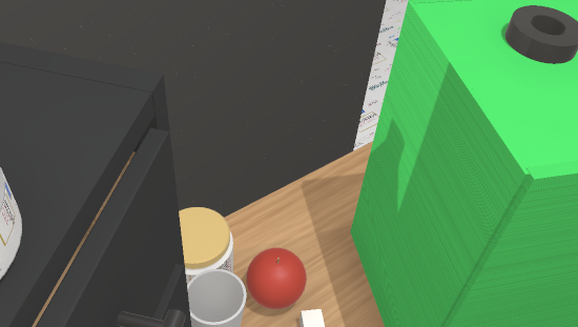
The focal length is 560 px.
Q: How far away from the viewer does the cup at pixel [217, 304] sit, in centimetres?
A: The camera is 68.9 cm from the cup at pixel [217, 304].
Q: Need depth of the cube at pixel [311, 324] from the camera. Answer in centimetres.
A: Roughly 70.1 cm from the viewpoint.
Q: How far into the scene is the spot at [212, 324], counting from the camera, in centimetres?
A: 60.3 cm from the camera.
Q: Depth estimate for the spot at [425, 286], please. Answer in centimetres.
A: About 59.4 cm from the camera.
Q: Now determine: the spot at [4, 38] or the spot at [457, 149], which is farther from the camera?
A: The spot at [4, 38] is more distant.
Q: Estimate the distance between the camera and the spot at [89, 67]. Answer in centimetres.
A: It's roughly 34.1 cm from the lens.
